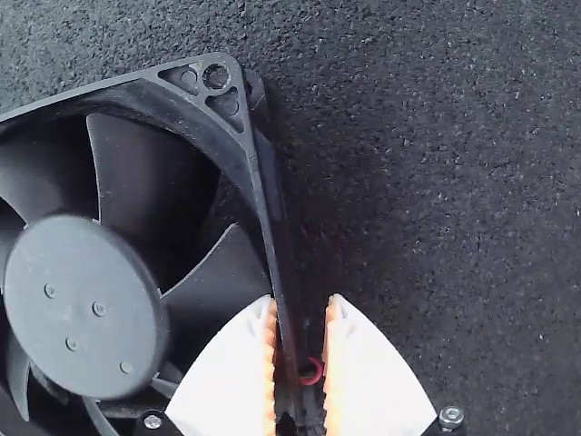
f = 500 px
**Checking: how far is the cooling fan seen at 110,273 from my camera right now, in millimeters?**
about 93 millimeters

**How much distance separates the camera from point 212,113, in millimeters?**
about 83 millimeters

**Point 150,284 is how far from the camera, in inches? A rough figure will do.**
about 4 inches

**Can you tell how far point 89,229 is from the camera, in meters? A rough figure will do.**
about 0.09 meters

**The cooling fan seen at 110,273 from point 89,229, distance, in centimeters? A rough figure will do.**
about 1 centimeter

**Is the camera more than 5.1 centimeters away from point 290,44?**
yes

